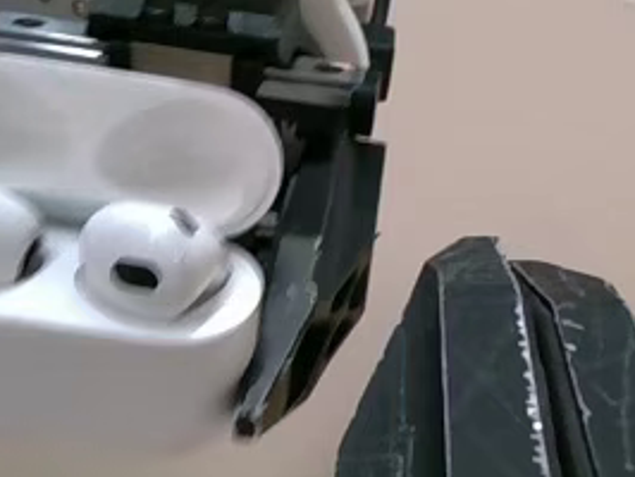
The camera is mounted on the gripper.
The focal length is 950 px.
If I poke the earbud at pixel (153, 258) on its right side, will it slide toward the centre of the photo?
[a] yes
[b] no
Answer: b
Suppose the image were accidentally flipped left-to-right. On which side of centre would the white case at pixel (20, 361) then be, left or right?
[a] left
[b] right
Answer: b
